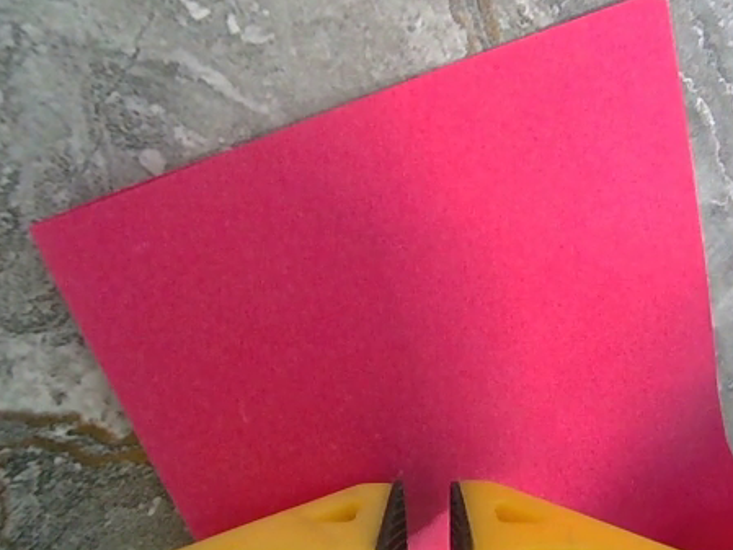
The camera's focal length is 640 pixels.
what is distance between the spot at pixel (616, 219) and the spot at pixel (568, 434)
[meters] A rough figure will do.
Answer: 0.04
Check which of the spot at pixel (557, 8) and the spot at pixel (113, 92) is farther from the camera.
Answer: spot at pixel (557, 8)
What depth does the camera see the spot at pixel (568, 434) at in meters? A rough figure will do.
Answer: 0.11
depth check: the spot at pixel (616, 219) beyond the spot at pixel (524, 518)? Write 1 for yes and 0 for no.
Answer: 1
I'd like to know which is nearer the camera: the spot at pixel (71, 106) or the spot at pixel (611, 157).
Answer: spot at pixel (71, 106)
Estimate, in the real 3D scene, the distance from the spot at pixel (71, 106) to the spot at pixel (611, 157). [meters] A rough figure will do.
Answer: 0.08
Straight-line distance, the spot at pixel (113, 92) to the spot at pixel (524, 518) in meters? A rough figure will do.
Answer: 0.07
